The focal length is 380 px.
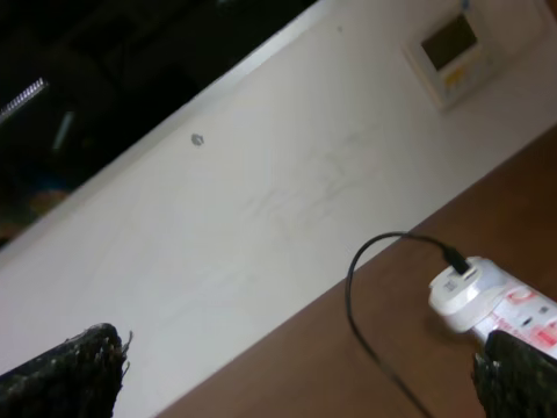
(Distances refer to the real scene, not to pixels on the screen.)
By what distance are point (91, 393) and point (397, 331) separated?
0.42 m

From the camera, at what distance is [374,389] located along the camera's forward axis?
39.3 cm

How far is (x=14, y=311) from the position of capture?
63.5cm

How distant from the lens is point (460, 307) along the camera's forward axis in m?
0.33

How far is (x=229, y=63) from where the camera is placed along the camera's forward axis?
0.67 metres

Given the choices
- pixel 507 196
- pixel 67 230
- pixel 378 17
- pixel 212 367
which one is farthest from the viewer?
pixel 212 367

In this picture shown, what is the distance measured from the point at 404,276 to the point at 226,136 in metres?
0.34

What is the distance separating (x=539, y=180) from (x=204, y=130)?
49.5 centimetres

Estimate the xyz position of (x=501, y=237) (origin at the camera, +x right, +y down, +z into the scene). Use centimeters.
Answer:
(28.4, 3.6, 45.9)

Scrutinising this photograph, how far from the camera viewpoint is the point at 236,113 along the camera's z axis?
0.59 meters

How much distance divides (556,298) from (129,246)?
57.7 cm

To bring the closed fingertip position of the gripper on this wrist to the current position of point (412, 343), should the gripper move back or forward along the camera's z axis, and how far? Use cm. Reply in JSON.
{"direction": "forward", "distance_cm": 31.7}

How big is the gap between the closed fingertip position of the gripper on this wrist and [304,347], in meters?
0.49

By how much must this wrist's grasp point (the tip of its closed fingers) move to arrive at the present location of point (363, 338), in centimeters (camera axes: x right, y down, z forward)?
(10.4, 13.2, 38.3)

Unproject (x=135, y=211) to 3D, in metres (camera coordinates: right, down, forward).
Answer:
(-0.225, 0.005, 0.611)

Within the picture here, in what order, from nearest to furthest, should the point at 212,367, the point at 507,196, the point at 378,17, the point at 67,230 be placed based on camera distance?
the point at 507,196 < the point at 378,17 < the point at 67,230 < the point at 212,367

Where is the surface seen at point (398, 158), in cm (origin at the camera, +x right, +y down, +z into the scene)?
(19.8, -8.3, 60.8)

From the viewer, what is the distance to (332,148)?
0.60 metres

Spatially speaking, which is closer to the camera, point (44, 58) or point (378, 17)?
point (378, 17)

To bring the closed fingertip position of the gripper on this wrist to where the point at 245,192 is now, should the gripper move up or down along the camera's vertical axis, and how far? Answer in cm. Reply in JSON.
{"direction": "up", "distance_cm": 6.2}

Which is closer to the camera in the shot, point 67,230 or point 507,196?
point 507,196

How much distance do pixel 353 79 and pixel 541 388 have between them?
0.57m

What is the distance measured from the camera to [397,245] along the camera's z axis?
0.62 metres

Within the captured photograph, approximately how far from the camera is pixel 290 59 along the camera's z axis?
0.57 m

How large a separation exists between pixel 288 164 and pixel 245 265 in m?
0.18

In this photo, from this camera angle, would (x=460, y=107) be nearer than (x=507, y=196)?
No

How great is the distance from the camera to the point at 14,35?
2.317 feet
